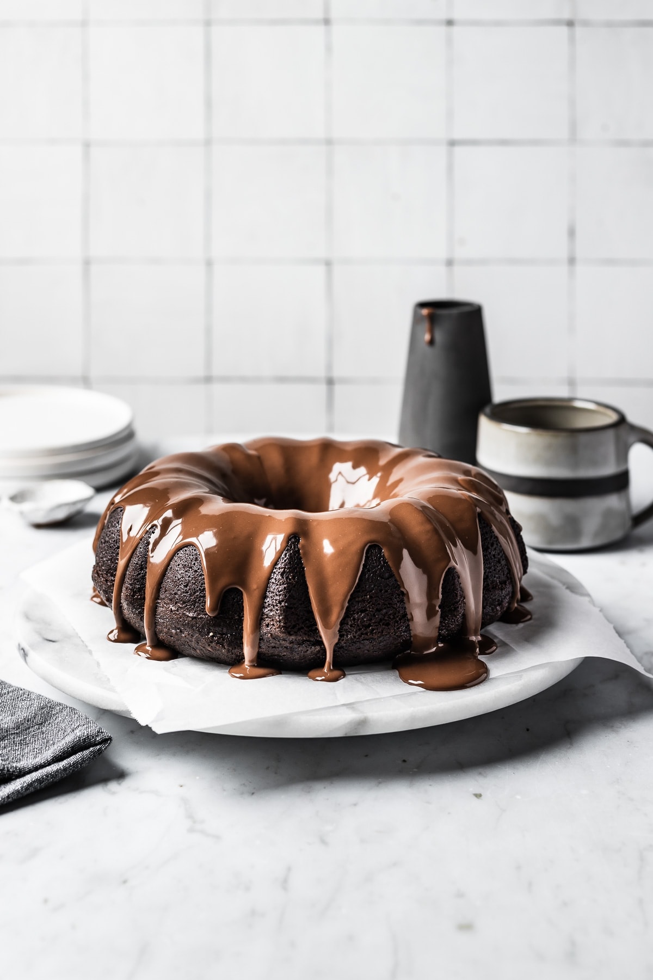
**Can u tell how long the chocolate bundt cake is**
9.8 inches

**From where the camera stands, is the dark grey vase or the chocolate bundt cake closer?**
the chocolate bundt cake

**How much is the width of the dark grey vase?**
2.6 inches

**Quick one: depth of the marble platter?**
31.1 inches

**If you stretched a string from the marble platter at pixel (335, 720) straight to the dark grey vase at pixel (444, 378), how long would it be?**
16.7 inches

